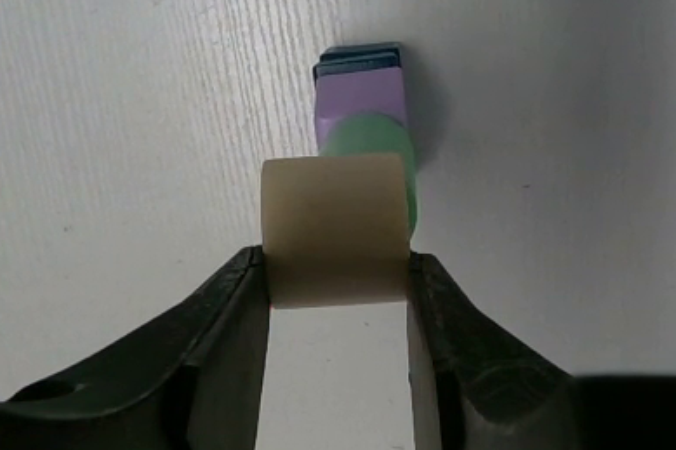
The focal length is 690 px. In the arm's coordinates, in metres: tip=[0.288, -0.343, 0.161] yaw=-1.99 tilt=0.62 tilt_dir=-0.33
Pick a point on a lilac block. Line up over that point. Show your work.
Lilac block: at (344, 96)
Where the gripper would land: (339, 267)
Offset right in the picture ≈ -0.007 m
Offset up in the picture ≈ 0.026 m
Picture right, in the arm's axes = (cos(yaw), sin(yaw)) = (cos(-1.99), sin(-1.99)) = (-0.407, -0.913)
Picture up, in the arm's axes = (-sin(yaw), cos(yaw)) = (0.913, -0.407)
Move = offset right · picture right + offset up · picture up = -0.007 · (-0.407, -0.913) + 0.026 · (0.913, -0.407) = (0.027, -0.004) m
Goal = tip + move = (0.288, -0.343) + (0.027, -0.004) = (0.315, -0.347) m
Distance to move = √(0.027² + (-0.004)²) = 0.027 m
Already lined up (within 0.02 m)? 0.027 ≥ 0.02, so no
